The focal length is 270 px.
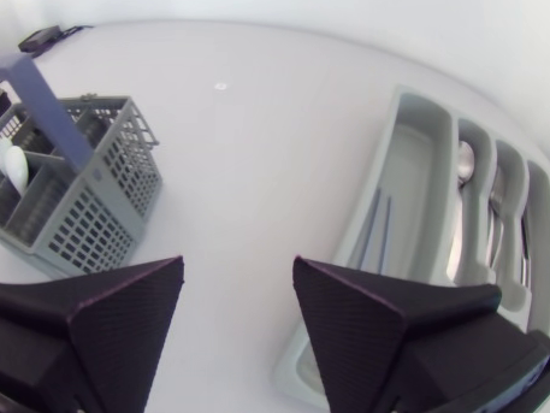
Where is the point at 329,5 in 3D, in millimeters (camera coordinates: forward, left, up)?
(450, -127, 412)

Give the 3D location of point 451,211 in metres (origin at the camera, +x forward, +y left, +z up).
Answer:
(0.216, -0.165, -0.007)

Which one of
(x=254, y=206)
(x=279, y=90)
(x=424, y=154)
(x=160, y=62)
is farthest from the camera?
(x=160, y=62)

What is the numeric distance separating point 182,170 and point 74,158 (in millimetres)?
164

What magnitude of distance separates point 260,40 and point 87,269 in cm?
51.1

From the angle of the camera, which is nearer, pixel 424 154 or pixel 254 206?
pixel 254 206

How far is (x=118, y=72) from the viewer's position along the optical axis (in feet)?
1.420

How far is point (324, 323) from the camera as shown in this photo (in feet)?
0.281

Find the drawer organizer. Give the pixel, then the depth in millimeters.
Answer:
(397,139), 329 millimeters

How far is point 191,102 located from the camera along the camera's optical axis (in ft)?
1.208

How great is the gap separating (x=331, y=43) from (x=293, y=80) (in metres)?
0.179

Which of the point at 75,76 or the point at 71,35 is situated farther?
the point at 71,35

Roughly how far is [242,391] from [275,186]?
0.669ft

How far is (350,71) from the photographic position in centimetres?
42.2

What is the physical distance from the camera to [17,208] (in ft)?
0.465

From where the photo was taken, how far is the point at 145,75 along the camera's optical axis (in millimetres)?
420

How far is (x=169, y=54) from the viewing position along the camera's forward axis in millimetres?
459

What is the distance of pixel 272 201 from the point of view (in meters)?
0.280
